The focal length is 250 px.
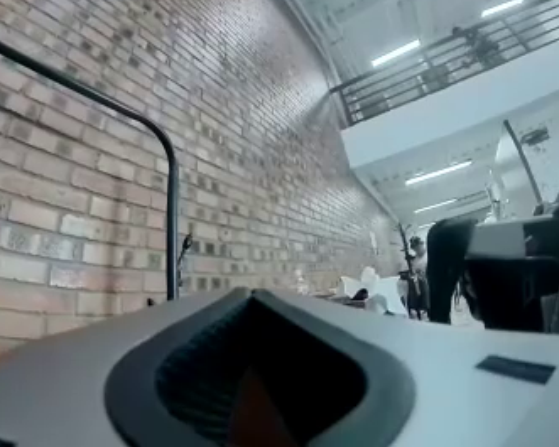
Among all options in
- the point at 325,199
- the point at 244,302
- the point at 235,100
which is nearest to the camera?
the point at 244,302

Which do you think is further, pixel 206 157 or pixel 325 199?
pixel 325 199

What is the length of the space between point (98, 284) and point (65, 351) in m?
0.631

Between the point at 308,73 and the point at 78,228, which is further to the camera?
the point at 308,73

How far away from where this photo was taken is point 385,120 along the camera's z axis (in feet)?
11.647

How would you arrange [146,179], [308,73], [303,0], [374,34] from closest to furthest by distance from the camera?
1. [146,179]
2. [308,73]
3. [303,0]
4. [374,34]

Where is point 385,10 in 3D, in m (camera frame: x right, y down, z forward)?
(2.307, -4.114, 3.857)

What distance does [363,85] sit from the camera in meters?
3.874

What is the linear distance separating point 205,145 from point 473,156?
513.9 cm

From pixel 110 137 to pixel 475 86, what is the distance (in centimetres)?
440.0

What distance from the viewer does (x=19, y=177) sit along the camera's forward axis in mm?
395

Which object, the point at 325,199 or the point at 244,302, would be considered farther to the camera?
the point at 325,199

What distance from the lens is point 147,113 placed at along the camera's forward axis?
2.414ft

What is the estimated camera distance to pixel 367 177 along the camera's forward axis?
4.192m

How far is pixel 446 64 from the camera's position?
3169 mm

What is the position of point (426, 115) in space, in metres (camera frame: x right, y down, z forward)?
(2.192, -1.472, 3.280)

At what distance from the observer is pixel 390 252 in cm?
539.9

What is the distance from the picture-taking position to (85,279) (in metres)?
0.520

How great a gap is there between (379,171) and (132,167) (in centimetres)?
399.5

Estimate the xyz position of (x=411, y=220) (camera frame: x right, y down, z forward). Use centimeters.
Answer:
(318.1, 0.9, 599.6)

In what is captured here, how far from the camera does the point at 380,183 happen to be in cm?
496.3

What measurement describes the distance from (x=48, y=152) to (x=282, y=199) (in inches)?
47.01

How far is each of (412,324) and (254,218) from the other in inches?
44.43
